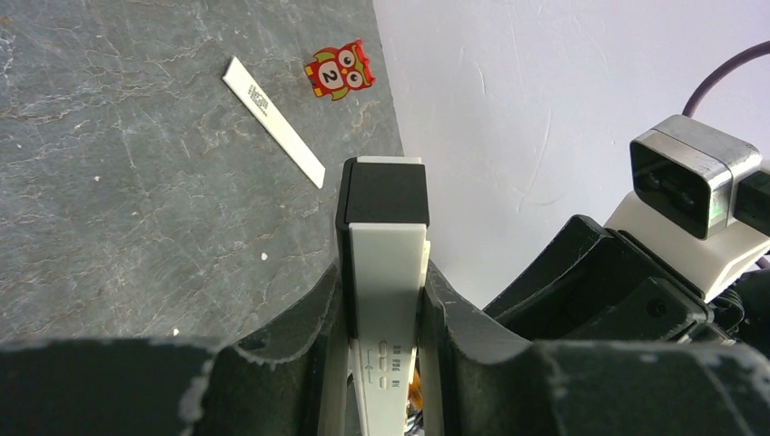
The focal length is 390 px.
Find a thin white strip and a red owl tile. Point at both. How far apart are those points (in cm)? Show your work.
Thin white strip: pixel (239, 81), depth ≈ 31.8 cm
Red owl tile: pixel (338, 72), depth ≈ 43.1 cm
Gap in the image plane ≈ 8.2 cm
Depth gap = 43.1 − 31.8 = 11.3 cm
Distance = √(gap in the image plane² + depth gap²) = √(8.2² + 11.3²) = 14.0 cm
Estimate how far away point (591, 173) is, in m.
0.710
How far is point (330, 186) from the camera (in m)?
0.449
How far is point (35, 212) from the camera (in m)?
0.176
